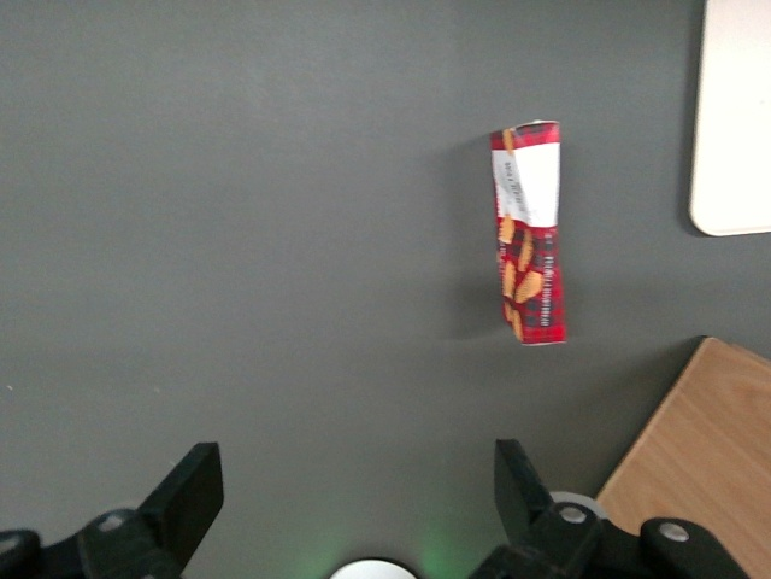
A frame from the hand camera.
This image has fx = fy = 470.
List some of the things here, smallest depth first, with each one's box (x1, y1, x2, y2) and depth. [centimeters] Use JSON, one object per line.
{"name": "red snack box", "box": [492, 121, 566, 345], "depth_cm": 41.7}
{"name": "brown wooden board", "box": [598, 338, 771, 578], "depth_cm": 48.5}
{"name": "white rectangular tray", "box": [690, 0, 771, 235], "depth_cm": 50.1}

